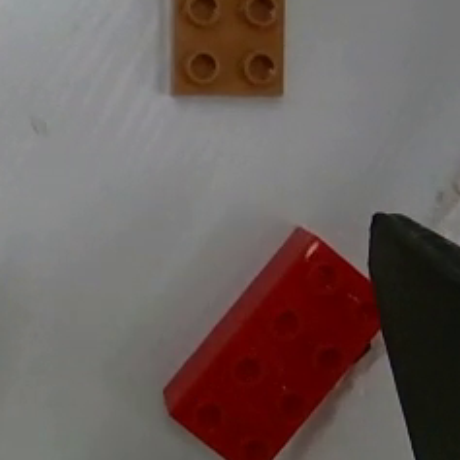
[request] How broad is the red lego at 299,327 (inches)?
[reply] about 1.3 in
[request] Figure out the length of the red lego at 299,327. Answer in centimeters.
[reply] about 6.3 cm
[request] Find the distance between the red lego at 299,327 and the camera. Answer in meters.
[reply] about 0.207 m
